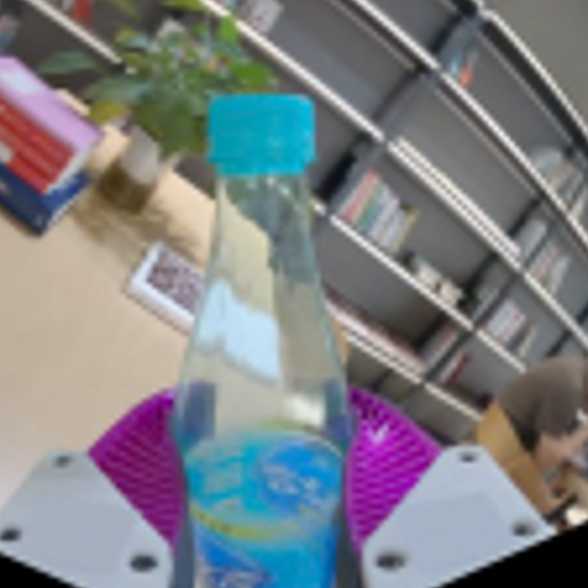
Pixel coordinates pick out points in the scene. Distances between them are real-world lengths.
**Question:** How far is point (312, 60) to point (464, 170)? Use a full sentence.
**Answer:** The distance of point (312, 60) from point (464, 170) is about 1.00 meters.

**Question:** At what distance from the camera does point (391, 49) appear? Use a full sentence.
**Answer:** The depth of point (391, 49) is 1.98 meters.

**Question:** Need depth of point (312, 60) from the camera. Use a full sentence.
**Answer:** Point (312, 60) lies at roughly 1.97 meters from the camera.

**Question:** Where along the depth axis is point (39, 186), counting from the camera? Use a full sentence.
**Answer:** From the viewpoint of this photo, point (39, 186) is 0.47 meters away.

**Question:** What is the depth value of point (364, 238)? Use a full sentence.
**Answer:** In camera coordinates, point (364, 238) has a depth of 2.12 meters.

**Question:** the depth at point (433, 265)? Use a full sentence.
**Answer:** Seen from the camera, point (433, 265) lies at a depth of 2.53 meters.

